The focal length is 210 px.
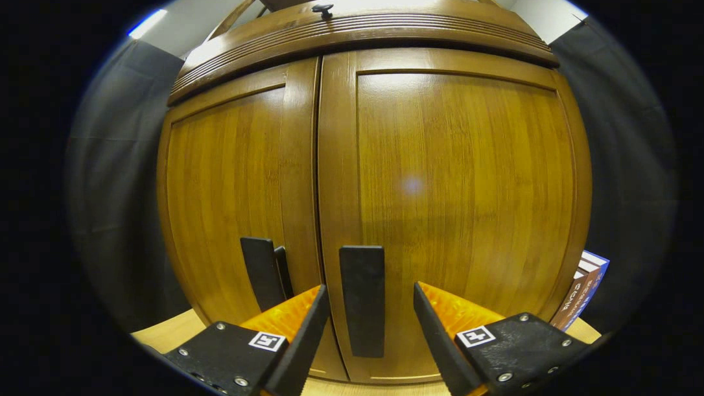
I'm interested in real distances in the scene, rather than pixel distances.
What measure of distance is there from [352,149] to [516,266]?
0.672 ft

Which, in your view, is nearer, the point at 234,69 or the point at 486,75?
the point at 486,75

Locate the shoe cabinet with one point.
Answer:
[439, 22]

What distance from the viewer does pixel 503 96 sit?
0.13 metres

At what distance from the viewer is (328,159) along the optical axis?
17.1 centimetres

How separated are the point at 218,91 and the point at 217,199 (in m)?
0.15

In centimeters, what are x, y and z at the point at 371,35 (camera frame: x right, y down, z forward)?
(1.6, -17.4, 13.8)

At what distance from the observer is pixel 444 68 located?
136mm

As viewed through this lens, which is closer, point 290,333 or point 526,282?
point 290,333

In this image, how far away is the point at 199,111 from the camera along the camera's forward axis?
0.20 m

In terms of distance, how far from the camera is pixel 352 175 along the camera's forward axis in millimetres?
169

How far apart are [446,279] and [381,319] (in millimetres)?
73

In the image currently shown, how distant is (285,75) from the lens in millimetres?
167

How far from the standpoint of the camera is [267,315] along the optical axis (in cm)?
9.3

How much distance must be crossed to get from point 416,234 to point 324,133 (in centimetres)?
12.5

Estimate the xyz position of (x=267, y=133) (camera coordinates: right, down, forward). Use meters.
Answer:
(-0.083, -0.070, 0.182)

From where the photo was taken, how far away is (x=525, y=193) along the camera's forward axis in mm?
139

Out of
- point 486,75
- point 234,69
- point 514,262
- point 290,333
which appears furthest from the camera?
point 234,69
